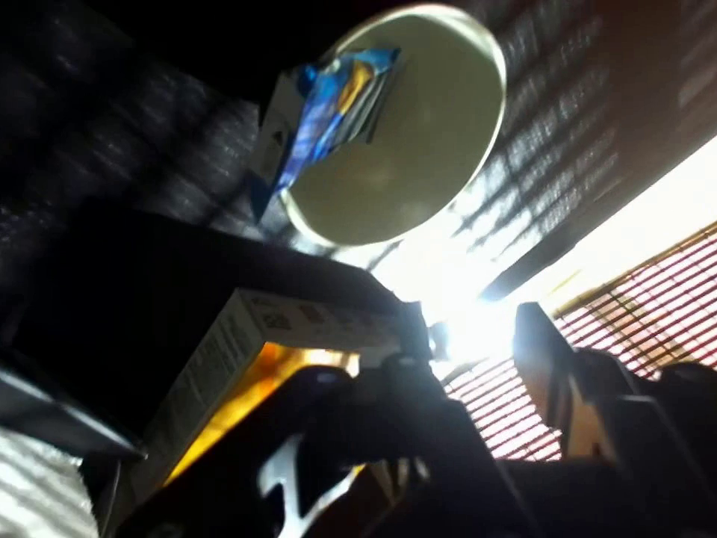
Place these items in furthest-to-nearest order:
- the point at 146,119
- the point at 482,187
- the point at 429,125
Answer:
the point at 482,187 > the point at 429,125 > the point at 146,119

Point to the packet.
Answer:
(334, 108)

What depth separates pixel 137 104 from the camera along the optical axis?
23.5cm

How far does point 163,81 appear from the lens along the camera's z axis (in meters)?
0.234

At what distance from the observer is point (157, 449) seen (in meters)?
0.352

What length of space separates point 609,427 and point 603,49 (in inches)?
13.69

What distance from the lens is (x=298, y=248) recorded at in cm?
34.3

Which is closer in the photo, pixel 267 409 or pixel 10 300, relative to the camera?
pixel 267 409

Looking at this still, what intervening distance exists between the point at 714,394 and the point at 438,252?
0.319 m

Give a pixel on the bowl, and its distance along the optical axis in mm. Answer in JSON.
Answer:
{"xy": [414, 139], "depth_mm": 276}

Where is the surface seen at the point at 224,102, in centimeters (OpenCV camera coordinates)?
(-6.2, -7.7, 25.4)

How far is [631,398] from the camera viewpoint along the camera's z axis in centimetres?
10.4

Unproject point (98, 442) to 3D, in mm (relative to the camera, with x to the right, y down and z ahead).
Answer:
(-144, 96, 307)

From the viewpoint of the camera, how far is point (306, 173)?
10.05 inches

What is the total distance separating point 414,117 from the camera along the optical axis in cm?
27.1

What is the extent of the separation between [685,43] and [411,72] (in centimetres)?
29.0

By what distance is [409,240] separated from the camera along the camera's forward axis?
39.7cm

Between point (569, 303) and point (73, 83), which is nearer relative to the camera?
point (73, 83)

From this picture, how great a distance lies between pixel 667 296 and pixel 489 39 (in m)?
0.975
